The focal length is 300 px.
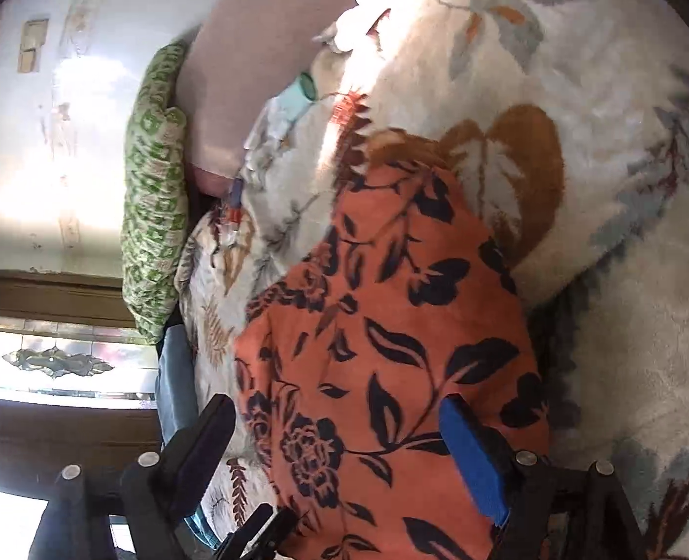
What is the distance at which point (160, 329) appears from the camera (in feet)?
2.328

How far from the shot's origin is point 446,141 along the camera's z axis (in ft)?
0.620

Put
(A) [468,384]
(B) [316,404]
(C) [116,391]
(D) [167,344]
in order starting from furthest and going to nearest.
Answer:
(C) [116,391] > (D) [167,344] > (B) [316,404] > (A) [468,384]

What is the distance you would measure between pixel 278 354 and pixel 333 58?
35.9 centimetres

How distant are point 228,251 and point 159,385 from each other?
502 mm

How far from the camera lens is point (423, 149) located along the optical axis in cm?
14.9

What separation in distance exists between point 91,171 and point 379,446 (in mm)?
1146

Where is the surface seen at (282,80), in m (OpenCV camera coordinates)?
(-0.089, -0.305, 0.381)

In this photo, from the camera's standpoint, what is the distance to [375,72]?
261 mm

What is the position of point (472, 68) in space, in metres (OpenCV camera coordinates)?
(0.096, -0.161, 0.172)

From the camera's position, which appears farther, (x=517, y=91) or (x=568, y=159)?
(x=517, y=91)

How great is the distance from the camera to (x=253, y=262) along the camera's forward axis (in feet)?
1.356

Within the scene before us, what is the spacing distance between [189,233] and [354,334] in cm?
60.7

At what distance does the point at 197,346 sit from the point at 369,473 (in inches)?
23.37

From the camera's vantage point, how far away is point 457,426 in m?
0.087

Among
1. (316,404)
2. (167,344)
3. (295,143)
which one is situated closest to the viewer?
(316,404)

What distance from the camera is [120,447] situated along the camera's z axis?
2.736 feet

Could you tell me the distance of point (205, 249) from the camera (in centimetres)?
61.2

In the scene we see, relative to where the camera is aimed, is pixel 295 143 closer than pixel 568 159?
No

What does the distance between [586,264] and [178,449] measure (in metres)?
0.174

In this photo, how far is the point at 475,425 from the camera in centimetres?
8.1

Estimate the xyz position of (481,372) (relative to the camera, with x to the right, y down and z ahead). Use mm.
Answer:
(51, 33, 101)

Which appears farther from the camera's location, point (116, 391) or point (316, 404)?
point (116, 391)
